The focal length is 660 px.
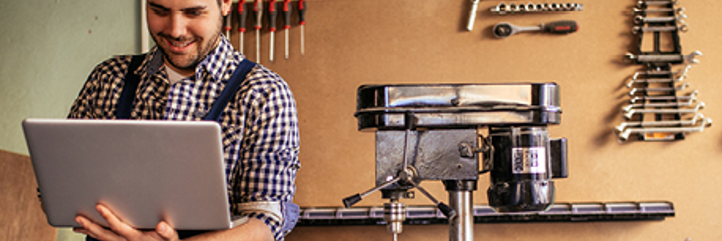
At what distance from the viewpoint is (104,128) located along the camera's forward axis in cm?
109

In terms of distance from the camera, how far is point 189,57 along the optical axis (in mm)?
1532

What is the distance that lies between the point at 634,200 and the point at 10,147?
9.86 ft

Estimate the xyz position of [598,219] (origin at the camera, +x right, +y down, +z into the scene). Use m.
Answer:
(1.03, 0.43, 2.83)

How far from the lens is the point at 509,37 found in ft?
9.97

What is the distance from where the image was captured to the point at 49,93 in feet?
11.0

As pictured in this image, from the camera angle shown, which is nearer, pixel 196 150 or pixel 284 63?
pixel 196 150

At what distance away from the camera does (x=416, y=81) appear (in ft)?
10.2

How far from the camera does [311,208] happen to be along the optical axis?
3.02 m

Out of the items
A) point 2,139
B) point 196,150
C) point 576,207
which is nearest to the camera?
point 196,150

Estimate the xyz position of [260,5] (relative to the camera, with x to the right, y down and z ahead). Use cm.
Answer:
(-47, -54, 314)

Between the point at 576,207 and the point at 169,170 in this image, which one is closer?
the point at 169,170

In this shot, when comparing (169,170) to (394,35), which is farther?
(394,35)

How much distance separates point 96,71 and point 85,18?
188 centimetres

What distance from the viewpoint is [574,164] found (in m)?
2.97

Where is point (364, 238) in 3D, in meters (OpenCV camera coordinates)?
(0.02, 0.55, 3.10)

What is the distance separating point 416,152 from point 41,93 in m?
2.69

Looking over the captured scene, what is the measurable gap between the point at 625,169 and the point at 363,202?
121cm

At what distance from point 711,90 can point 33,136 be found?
278cm

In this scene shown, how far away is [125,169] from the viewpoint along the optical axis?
113cm

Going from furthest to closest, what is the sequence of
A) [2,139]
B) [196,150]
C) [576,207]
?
[2,139], [576,207], [196,150]

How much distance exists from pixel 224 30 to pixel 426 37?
960mm

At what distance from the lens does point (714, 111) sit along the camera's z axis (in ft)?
9.57
